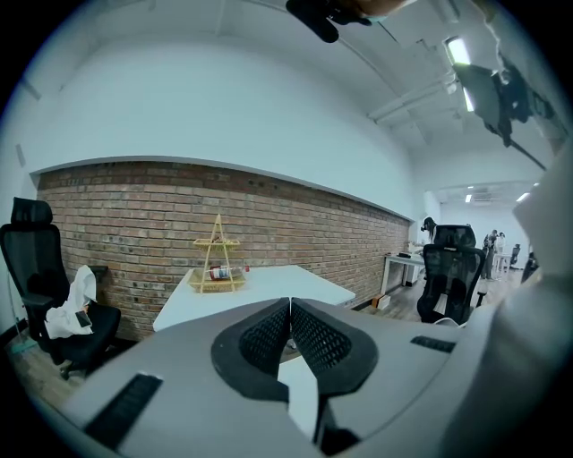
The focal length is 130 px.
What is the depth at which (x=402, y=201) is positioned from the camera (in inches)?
72.25

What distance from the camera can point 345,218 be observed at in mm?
1373

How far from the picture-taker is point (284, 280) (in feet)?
2.479

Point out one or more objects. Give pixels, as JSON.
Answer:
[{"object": "wooden rack", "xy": [215, 264]}]

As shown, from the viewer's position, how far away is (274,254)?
103.2cm

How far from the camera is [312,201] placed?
3.872ft

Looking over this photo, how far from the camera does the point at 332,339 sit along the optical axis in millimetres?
62

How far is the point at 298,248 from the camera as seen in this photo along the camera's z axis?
1127mm

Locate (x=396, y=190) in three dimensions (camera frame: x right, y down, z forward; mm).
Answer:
(1671, -640, 1715)

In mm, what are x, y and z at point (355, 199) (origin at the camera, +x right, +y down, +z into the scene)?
(722, -345, 1326)

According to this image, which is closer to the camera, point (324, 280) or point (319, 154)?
point (324, 280)

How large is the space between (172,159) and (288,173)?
0.779 meters

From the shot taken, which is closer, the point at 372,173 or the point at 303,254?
the point at 303,254

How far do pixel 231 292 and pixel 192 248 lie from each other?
46.8 centimetres

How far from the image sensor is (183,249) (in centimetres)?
75.3

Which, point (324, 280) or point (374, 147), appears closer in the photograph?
point (324, 280)

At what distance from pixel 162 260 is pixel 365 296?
7.327 feet

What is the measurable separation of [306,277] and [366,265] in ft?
3.923
